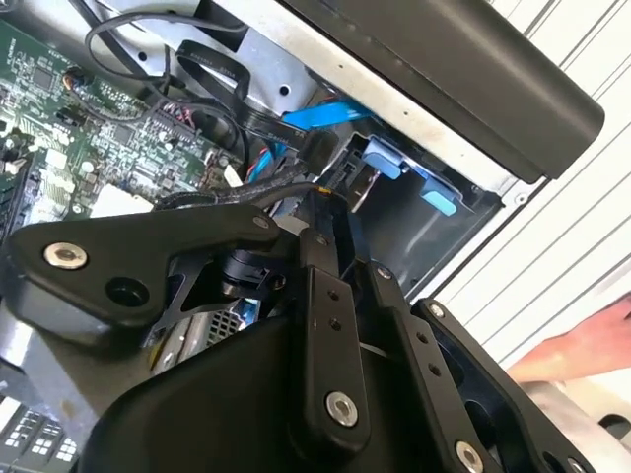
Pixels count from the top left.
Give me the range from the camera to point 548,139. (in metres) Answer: 0.144 metres.
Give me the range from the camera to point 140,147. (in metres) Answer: 0.293 metres.
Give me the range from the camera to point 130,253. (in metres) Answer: 0.077 metres.
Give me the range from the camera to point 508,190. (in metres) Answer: 0.155 metres.
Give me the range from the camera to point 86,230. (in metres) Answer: 0.076 metres.
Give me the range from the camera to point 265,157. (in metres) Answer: 0.231 metres.
